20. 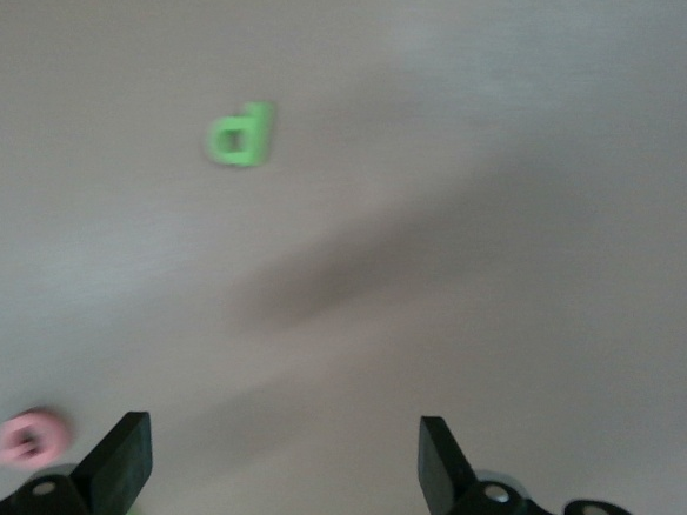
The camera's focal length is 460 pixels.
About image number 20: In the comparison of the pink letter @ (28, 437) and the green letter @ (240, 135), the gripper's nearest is the green letter.
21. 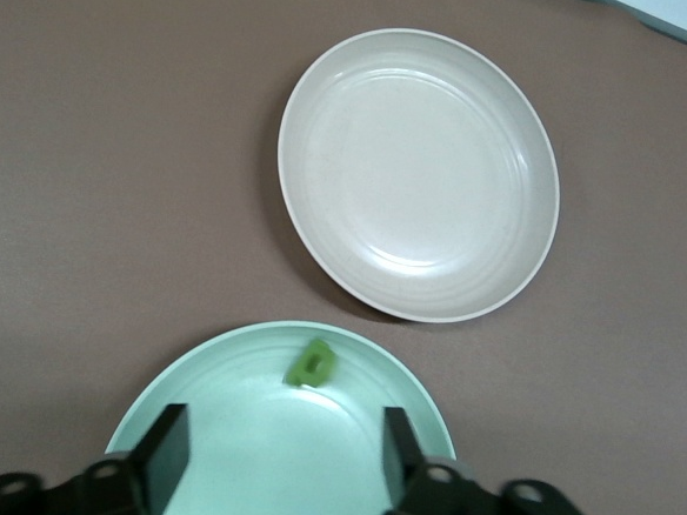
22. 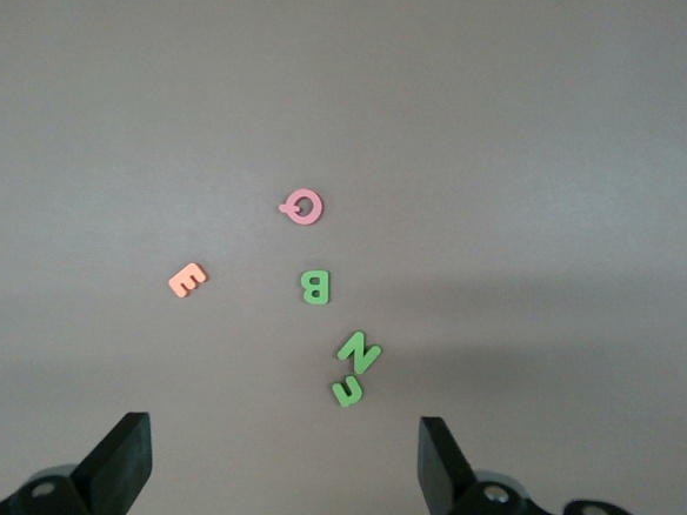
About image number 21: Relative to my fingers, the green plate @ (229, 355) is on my left.
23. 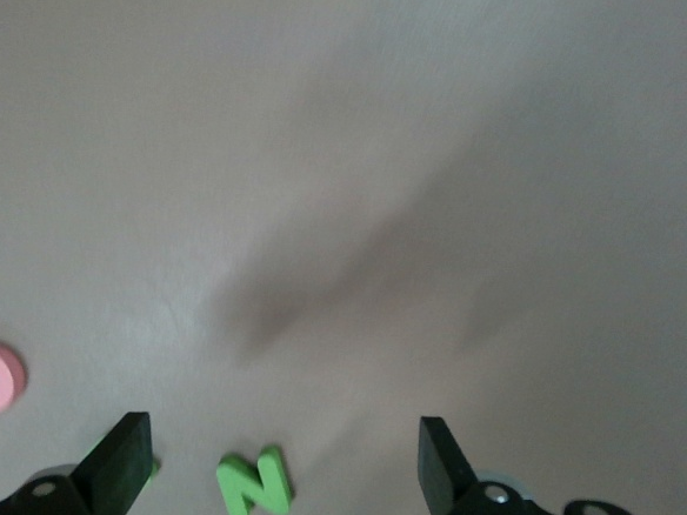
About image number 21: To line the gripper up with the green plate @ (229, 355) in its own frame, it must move 0.5 centimeters up.
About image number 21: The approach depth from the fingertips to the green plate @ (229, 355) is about 8.7 centimeters.
